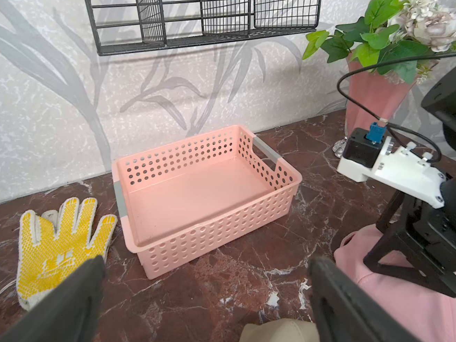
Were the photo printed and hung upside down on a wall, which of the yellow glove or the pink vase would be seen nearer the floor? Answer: The pink vase.
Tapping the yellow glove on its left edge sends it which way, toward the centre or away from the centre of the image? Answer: Toward the centre.
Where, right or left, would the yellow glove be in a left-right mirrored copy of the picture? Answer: Right.
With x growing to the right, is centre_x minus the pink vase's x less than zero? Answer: Yes.
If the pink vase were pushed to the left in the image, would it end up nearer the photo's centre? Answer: Yes.
